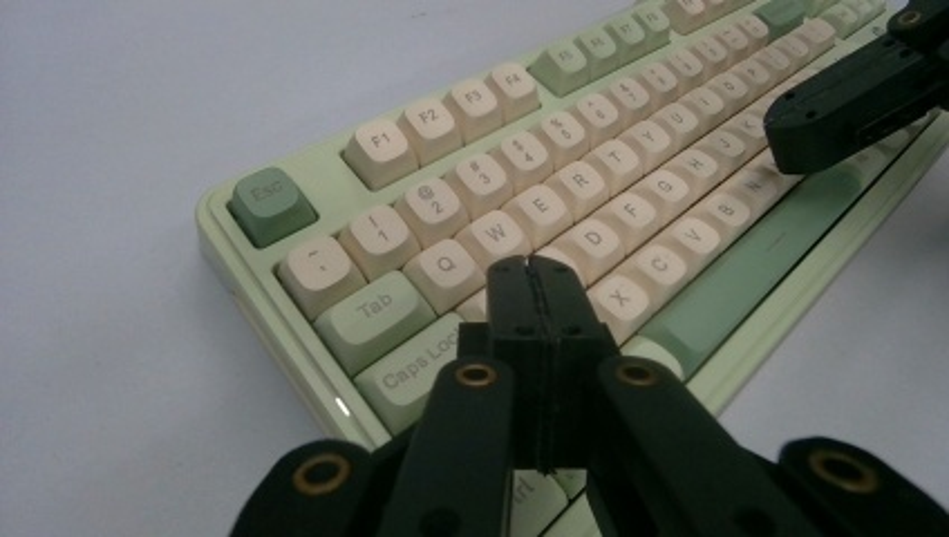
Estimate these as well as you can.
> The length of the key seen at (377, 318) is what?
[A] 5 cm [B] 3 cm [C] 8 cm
B
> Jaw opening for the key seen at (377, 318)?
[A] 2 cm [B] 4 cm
A
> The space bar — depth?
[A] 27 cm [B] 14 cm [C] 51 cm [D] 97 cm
B
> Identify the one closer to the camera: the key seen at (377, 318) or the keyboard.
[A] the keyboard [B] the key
B
